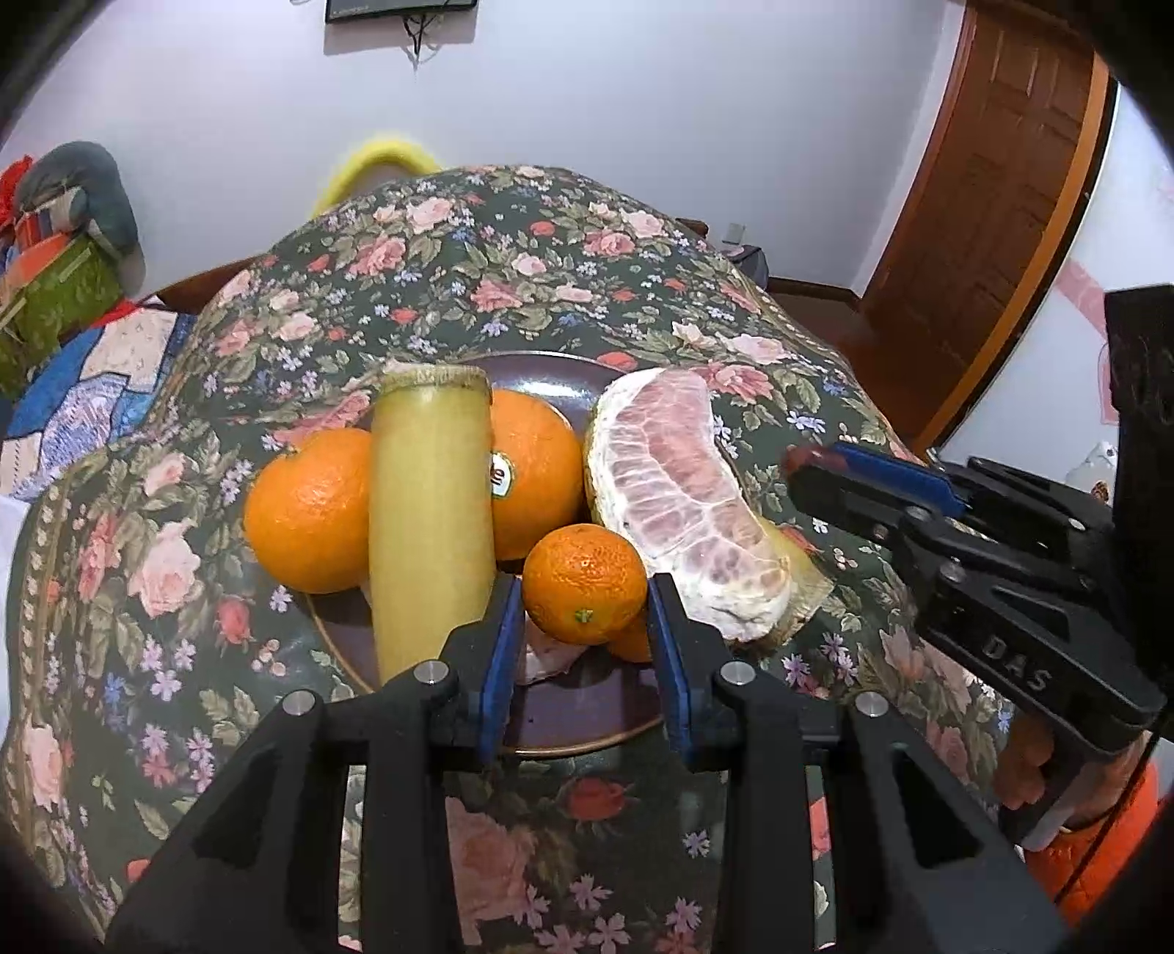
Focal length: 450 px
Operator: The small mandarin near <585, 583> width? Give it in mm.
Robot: 31
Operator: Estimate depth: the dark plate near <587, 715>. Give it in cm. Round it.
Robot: 14
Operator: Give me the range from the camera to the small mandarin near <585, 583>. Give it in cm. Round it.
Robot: 11
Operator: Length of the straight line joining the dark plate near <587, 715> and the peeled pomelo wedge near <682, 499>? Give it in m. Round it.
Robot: 0.08
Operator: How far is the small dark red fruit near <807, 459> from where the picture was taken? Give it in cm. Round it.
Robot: 14
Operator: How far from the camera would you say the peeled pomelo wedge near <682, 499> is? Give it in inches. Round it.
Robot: 6
